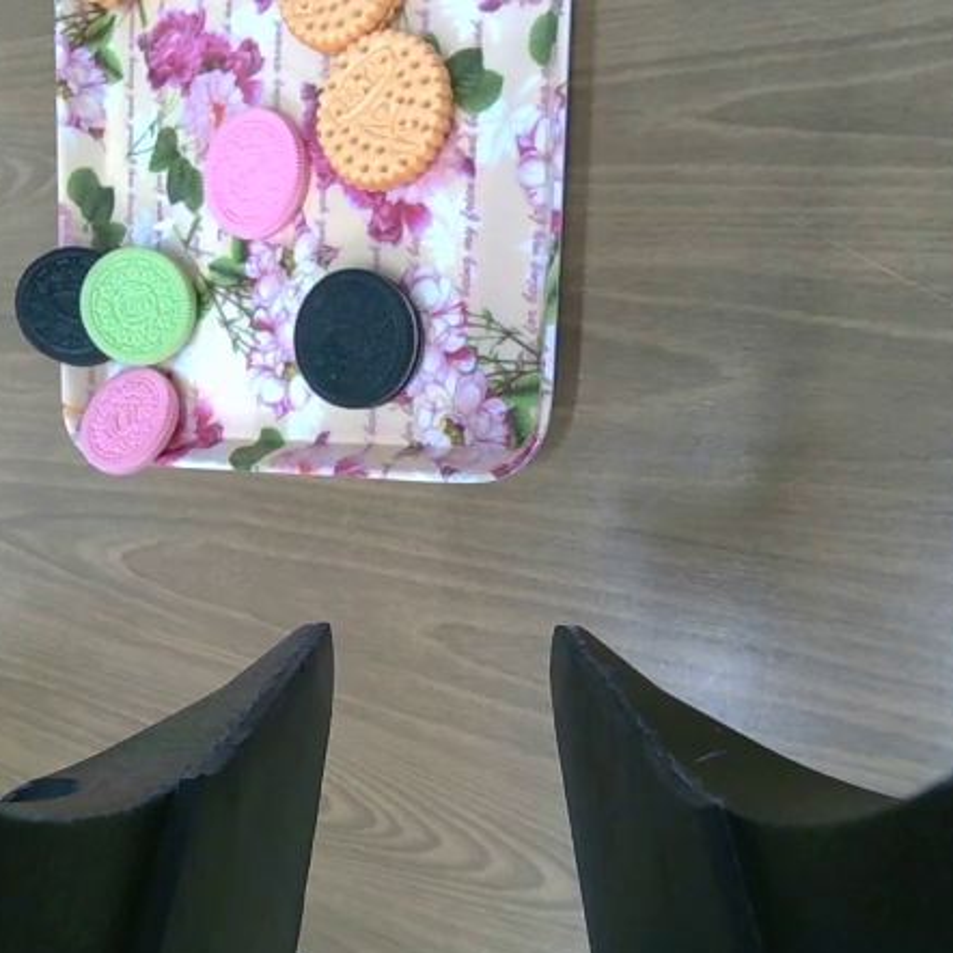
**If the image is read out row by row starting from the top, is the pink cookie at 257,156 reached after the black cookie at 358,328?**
No

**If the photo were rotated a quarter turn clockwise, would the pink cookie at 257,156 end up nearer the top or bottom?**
Top

